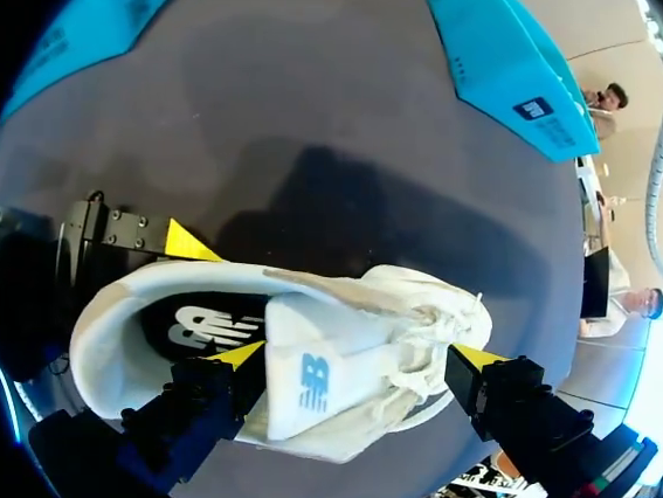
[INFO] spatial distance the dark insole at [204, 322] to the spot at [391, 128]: 23 centimetres
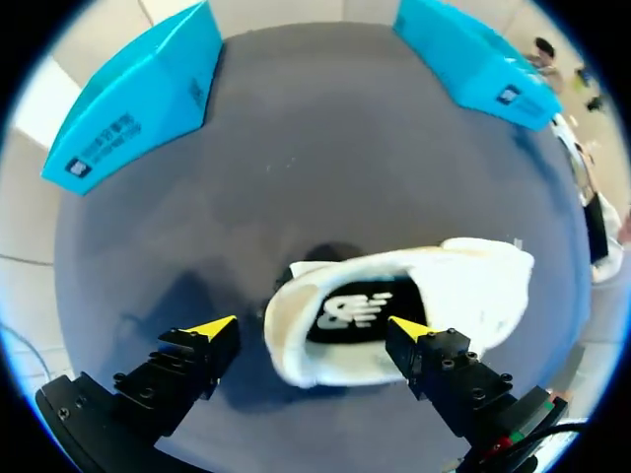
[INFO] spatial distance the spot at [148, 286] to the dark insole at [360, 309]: 25 centimetres
